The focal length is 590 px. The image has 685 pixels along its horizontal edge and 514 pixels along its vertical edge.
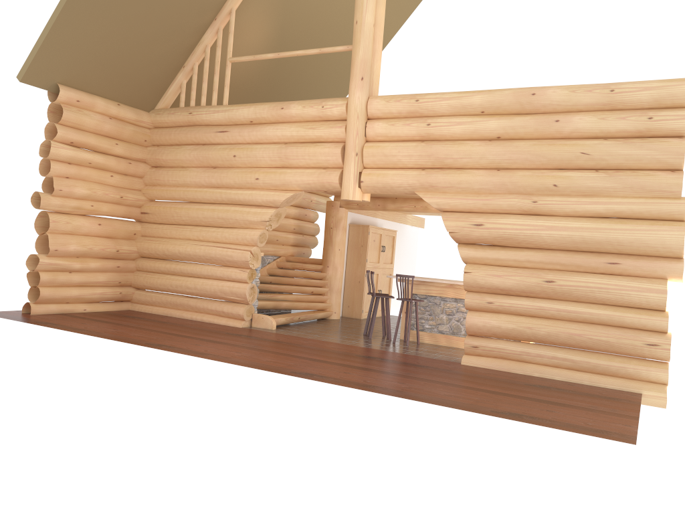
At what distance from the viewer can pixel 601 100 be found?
8.86 metres

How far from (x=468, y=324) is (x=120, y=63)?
840 centimetres

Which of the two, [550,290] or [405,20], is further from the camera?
[405,20]

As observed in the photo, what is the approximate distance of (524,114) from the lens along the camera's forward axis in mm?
9530

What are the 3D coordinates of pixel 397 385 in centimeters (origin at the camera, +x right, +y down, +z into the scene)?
(71, 164, 758)

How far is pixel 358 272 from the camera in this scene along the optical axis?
15223 millimetres

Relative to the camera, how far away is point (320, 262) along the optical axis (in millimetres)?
14887

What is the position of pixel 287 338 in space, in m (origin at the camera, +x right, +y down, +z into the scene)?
(-1.00, 1.48, 10.74)

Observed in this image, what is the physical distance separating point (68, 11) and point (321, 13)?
20.2ft

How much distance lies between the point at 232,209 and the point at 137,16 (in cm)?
405

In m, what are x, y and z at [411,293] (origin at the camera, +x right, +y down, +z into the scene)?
(1.29, 0.69, 11.15)

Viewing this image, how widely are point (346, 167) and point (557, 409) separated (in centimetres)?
560

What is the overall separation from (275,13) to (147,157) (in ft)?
14.4

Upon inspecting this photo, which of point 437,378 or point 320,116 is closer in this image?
point 437,378

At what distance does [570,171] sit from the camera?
29.7ft

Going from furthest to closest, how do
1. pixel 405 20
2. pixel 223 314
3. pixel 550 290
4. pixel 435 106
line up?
pixel 405 20, pixel 223 314, pixel 435 106, pixel 550 290

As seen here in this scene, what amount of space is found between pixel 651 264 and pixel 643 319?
795 mm

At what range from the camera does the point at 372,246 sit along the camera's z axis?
15469 mm

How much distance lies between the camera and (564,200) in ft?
29.7

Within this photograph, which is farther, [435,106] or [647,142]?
[435,106]

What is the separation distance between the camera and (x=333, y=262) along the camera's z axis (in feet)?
48.0

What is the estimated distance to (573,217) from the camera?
9.01m

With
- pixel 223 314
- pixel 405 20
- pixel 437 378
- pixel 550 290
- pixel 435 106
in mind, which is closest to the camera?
pixel 437 378
